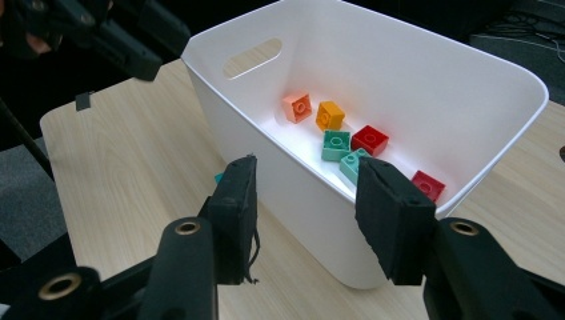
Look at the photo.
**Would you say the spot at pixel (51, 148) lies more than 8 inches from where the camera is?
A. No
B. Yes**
B

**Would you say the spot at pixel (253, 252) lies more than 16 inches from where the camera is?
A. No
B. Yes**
A

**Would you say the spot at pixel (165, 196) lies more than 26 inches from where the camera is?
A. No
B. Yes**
A

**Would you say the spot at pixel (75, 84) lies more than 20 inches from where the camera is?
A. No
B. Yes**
B

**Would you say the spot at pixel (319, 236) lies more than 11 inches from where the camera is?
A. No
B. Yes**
A

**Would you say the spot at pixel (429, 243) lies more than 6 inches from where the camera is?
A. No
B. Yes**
A

